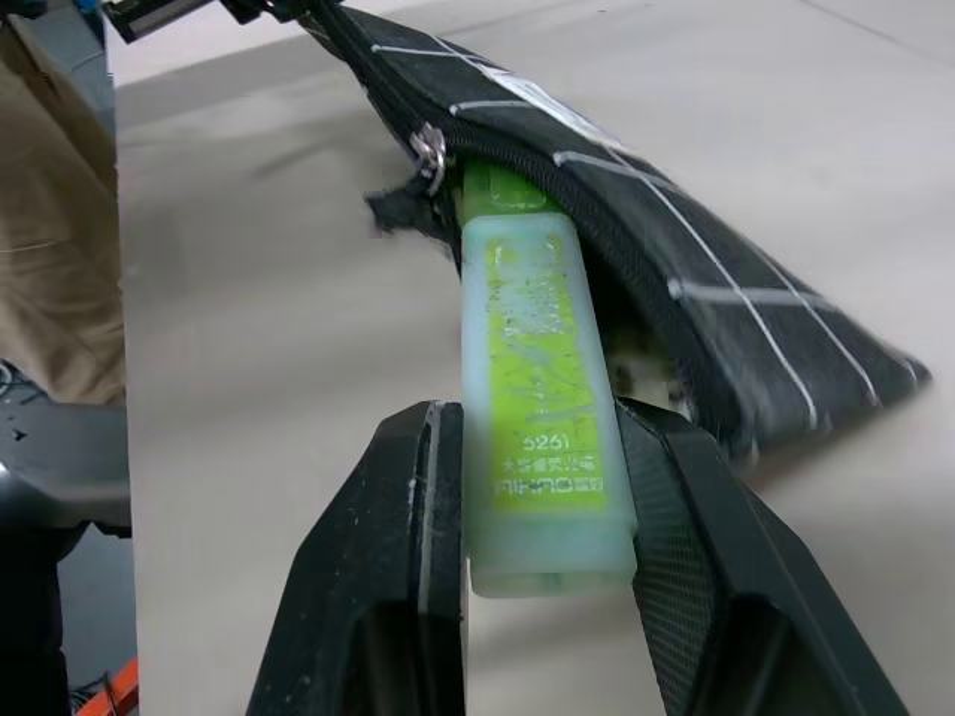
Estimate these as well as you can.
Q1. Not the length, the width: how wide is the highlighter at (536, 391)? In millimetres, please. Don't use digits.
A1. Twenty-three millimetres.

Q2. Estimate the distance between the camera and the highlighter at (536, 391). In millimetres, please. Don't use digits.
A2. Ninety-one millimetres.

